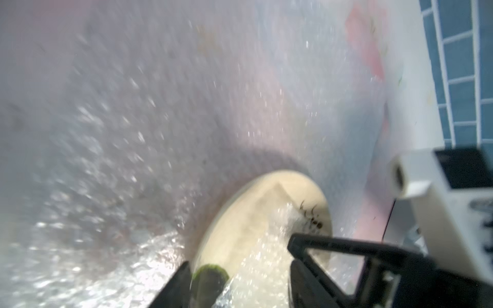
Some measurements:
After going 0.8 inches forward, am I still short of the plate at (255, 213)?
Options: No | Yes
Yes
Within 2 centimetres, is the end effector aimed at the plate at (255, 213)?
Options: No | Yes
Yes
